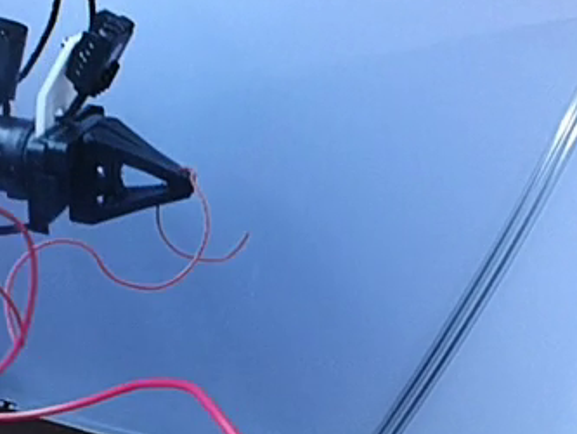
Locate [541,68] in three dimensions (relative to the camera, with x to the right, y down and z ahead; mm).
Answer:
(372, -218, 794)

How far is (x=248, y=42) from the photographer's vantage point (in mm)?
711

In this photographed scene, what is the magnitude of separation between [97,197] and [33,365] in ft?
1.887

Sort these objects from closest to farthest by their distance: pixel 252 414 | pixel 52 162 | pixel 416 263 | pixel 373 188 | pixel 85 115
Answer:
pixel 52 162 → pixel 85 115 → pixel 373 188 → pixel 416 263 → pixel 252 414

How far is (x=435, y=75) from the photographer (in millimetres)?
772

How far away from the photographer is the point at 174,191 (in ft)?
1.291

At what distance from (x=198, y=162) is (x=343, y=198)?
0.209 metres

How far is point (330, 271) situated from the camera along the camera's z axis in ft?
2.840

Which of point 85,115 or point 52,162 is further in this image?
point 85,115

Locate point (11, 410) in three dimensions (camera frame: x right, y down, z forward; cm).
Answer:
(-42.7, 29.6, 80.3)

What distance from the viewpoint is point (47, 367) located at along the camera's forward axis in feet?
2.774

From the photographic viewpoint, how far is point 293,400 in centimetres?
95.3

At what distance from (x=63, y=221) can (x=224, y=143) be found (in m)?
0.245

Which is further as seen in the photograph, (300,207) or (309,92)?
(300,207)

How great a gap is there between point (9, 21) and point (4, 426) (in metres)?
0.624

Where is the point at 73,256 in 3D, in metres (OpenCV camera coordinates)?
(-0.299, 0.054, 0.782)

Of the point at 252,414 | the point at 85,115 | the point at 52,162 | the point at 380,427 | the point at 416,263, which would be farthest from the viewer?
the point at 380,427

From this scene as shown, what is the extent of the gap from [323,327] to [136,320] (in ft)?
0.939

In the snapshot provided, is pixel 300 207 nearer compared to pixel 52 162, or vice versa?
pixel 52 162

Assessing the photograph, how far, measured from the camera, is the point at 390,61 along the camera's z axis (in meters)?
0.753

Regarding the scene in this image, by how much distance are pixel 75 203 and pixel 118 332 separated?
0.500 meters

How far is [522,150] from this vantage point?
0.842 m

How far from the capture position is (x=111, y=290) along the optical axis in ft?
2.671
